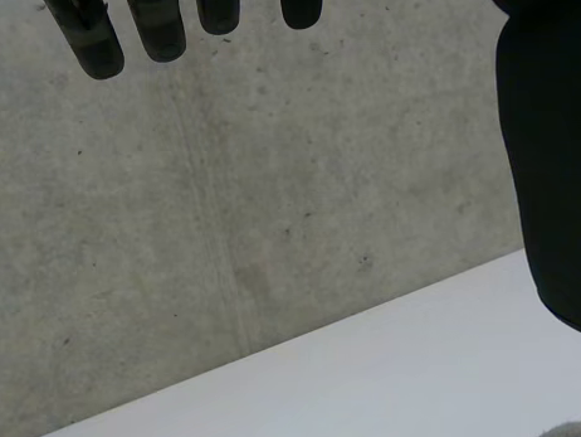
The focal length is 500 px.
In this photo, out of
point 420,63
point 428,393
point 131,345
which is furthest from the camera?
point 420,63

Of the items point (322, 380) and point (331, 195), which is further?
point (331, 195)

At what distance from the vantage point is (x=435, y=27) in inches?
30.82

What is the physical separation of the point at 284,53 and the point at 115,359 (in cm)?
46.4

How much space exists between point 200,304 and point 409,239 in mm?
341

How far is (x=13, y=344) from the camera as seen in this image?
589mm

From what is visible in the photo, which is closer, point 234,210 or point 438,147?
point 234,210

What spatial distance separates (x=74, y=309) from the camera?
0.611m

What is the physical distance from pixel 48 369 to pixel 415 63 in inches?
26.36

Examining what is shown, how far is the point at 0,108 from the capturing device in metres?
0.572

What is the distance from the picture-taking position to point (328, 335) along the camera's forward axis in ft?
2.299

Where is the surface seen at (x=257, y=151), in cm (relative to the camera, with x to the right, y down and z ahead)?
(-4.5, -9.2, 68.6)

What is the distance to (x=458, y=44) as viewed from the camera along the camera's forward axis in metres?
0.801

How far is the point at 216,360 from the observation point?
67.7cm

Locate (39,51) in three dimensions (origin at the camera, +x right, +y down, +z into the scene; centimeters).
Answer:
(-28.9, -19.4, 58.3)

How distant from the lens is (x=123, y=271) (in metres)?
0.630

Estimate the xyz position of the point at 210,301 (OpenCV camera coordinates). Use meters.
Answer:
(-0.106, 0.112, 0.672)

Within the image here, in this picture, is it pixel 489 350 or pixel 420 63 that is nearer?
pixel 489 350

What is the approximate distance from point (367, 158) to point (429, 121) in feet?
0.428

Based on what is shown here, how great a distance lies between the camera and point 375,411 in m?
0.533

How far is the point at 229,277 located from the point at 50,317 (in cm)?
22.0

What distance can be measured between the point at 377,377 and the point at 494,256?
38.8cm

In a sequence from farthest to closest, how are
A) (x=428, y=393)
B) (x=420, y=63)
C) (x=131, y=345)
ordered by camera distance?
(x=420, y=63) > (x=131, y=345) > (x=428, y=393)
